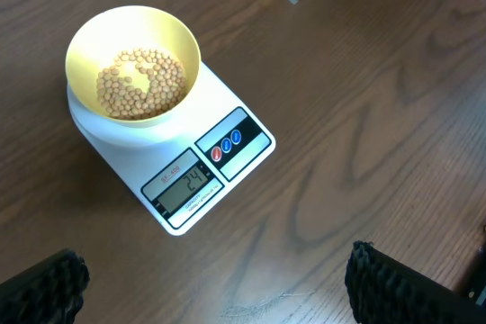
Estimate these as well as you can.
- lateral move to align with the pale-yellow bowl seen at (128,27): left: 0.088 m
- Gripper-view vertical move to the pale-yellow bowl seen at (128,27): up
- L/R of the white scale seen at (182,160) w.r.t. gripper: left
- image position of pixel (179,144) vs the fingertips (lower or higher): higher
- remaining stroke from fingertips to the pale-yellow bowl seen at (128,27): 0.246 m
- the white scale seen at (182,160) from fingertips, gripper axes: left: 0.036 m / down: 0.060 m / forward: 0.202 m
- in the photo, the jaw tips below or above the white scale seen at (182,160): below
